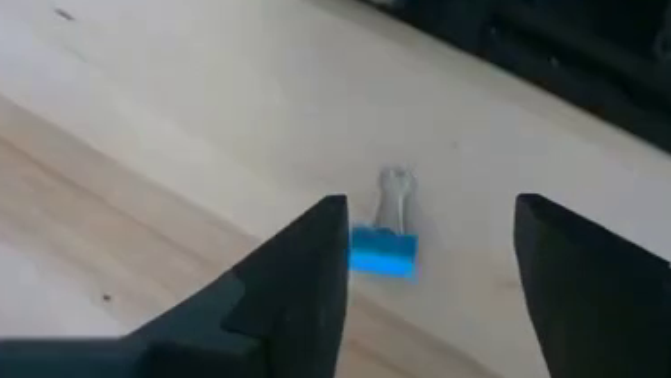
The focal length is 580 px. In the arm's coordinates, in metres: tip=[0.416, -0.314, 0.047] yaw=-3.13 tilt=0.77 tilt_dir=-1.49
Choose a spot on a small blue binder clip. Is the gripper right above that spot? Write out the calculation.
Small blue binder clip: at (383, 246)
Where the gripper would land: (433, 245)
Gap right in the image ≈ -0.010 m
Gap up in the image ≈ -0.001 m
Image right, in the arm's axes = (cos(yaw), sin(yaw)) = (cos(-3.13), sin(-3.13)) = (-1.000, -0.012)
Image up, in the arm's axes = (-sin(yaw), cos(yaw)) = (0.012, -1.000)
Move = gap right · image right + gap up · image up = -0.010 · (-1.000, -0.012) + (-0.001) · (0.012, -1.000) = (0.010, 0.001) m
Target = tip + move = (0.416, -0.314) + (0.010, 0.001) = (0.426, -0.313) m
Distance to move = √(0.010² + 0.001²) = 0.010 m
Lined up (within 0.02 m)? 0.010 < 0.02, so yes
